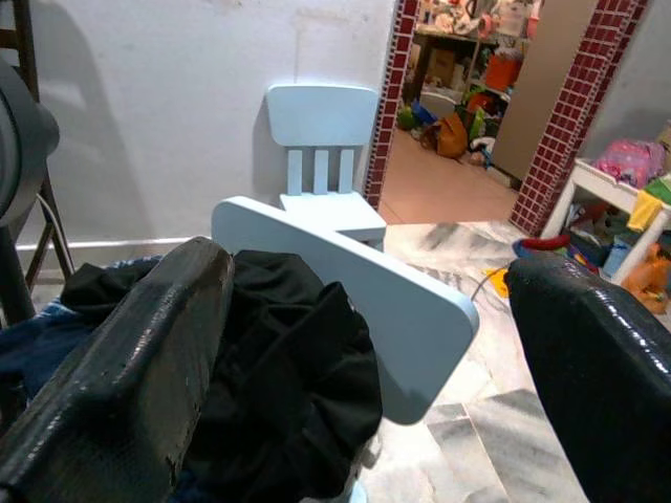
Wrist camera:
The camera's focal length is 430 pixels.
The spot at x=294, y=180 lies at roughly 1416 mm from the camera.
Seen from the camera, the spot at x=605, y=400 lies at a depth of 68 mm.
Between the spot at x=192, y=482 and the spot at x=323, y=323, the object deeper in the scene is the spot at x=323, y=323.
